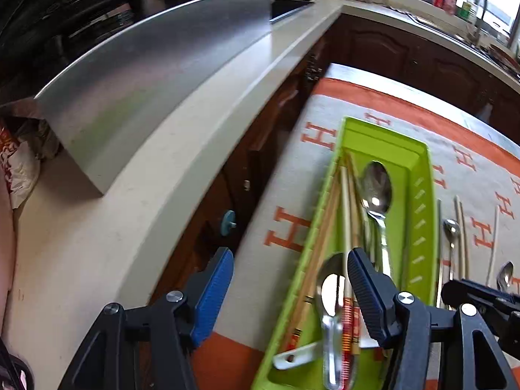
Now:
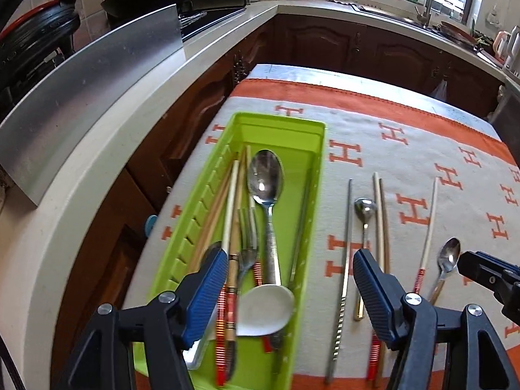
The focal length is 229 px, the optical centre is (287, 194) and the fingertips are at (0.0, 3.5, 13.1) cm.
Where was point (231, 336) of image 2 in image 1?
[356, 349]
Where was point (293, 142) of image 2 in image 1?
[394, 157]
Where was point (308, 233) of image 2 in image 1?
[425, 251]
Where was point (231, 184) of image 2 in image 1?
[342, 192]
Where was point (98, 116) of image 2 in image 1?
[188, 90]
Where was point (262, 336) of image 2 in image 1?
[375, 347]
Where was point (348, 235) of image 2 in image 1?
[441, 252]
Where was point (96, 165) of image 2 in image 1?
[205, 151]
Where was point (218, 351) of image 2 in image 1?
[344, 366]
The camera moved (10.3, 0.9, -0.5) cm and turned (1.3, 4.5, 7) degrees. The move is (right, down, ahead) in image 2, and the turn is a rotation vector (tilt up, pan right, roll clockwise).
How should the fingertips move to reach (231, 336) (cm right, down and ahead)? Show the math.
Same point in image 1: (356, 349)
Lens distortion: too large to triangulate
Estimated depth ≈ 15.2 cm
Right of the camera ≈ -4.4 cm
Down from the camera ≈ 11.2 cm
Offset = (right, down, depth) - fingertips = (-4.4, 11.2, 15.2) - (0.0, 3.5, 13.1) = (-4.4, 7.7, 2.1) cm
If I closed now, would that point be between the fingertips? no
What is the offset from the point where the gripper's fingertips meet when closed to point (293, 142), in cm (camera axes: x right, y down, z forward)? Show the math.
Same point in image 1: (394, 157)
Lens distortion: too large to triangulate
Estimated depth ≈ 29.7 cm
Right of the camera = (x - centre x) × depth / focal length = (293 - 287) × 29.7 / 229 = 0.8 cm
Down from the camera = (y - centre y) × depth / focal length = (142 - 194) × 29.7 / 229 = -6.7 cm
Offset = (right, down, depth) - fingertips = (0.8, -6.7, 29.7) - (0.0, 3.5, 13.1) = (0.8, -10.2, 16.6) cm
If I closed now, would that point be between the fingertips? no
